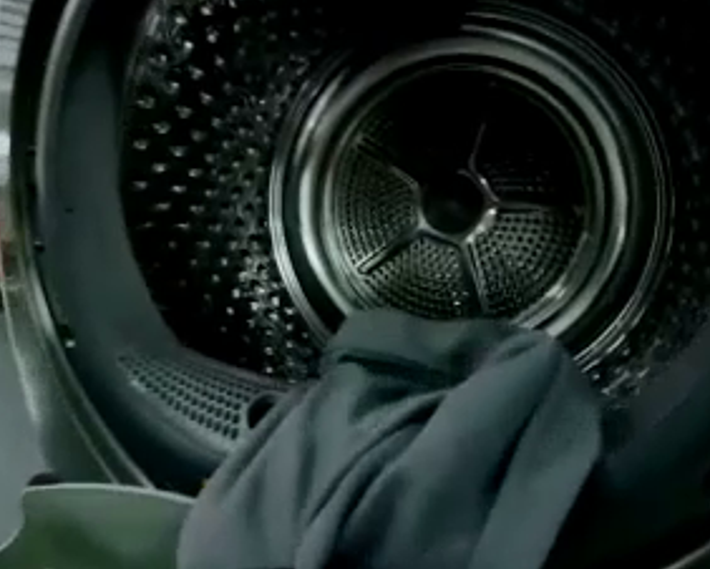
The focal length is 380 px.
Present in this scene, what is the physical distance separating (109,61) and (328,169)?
426 millimetres

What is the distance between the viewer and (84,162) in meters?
0.247

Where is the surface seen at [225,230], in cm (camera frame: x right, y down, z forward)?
(-18.8, -8.5, 55.0)

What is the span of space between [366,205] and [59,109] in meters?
0.468

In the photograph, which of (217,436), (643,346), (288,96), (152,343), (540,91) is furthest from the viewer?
(288,96)

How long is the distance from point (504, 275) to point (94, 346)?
1.705 ft

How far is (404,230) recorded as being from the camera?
610 mm

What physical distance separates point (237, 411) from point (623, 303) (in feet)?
1.623

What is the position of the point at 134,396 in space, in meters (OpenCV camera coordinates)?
(-0.149, 0.071, 0.222)

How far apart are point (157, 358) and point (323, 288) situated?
40.6 cm

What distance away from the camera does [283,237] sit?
0.642 meters

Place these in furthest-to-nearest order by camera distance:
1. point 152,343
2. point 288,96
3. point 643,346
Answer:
1. point 288,96
2. point 643,346
3. point 152,343

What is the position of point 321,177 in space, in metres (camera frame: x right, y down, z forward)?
(-0.054, -0.179, 0.642)

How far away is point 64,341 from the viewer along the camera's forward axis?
0.232 meters

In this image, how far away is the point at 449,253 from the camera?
58.5cm

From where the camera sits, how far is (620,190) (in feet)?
1.531

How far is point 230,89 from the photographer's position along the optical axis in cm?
49.5

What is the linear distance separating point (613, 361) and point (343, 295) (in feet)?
1.349

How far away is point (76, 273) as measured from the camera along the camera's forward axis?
23.7 cm

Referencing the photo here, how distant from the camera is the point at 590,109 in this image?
18.64 inches

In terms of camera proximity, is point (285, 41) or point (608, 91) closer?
point (608, 91)

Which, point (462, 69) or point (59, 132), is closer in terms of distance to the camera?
point (59, 132)

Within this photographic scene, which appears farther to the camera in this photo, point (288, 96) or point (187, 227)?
point (288, 96)
